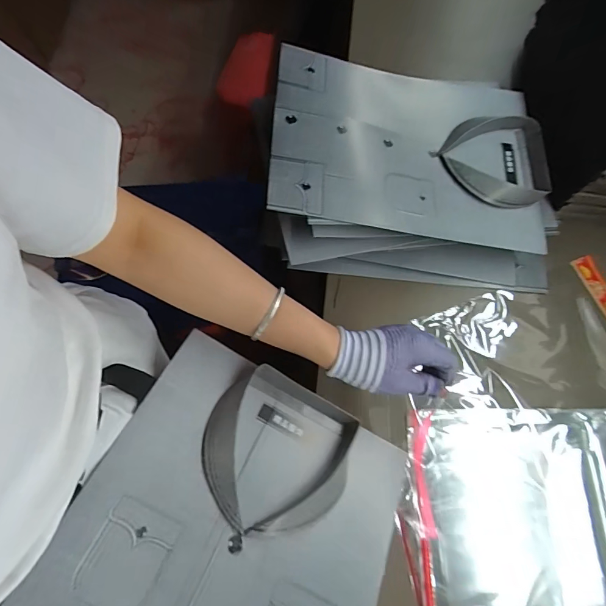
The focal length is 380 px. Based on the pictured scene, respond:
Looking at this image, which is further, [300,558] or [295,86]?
[295,86]

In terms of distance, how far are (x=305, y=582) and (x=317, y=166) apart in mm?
448

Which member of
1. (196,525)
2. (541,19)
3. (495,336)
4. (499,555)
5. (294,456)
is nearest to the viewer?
(196,525)

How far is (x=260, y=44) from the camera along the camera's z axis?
111.6cm

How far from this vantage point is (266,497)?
1.216 ft

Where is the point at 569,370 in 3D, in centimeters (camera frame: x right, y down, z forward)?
(37.3, 9.4, 53.6)

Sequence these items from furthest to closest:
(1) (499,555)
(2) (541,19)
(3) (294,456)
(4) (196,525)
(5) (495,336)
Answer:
(2) (541,19)
(5) (495,336)
(1) (499,555)
(3) (294,456)
(4) (196,525)

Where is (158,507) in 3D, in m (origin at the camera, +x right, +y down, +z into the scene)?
(-0.124, 0.176, 0.331)

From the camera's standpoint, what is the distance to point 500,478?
0.500m

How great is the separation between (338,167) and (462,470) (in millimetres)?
427

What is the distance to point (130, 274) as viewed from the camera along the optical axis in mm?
353

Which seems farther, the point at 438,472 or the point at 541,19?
the point at 541,19

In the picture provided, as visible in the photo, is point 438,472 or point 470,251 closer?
point 438,472

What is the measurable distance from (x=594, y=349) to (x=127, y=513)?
2.055 ft

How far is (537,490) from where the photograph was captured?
489 millimetres

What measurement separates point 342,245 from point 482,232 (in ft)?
0.608

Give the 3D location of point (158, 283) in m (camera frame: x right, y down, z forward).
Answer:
(-0.136, -0.019, 0.359)

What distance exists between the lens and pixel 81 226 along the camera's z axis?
261 mm

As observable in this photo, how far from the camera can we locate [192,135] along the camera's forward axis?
1.546m

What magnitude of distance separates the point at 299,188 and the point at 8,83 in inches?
11.86

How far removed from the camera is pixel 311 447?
1.336 feet

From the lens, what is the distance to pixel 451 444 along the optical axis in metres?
0.512

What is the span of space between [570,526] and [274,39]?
1.257 meters
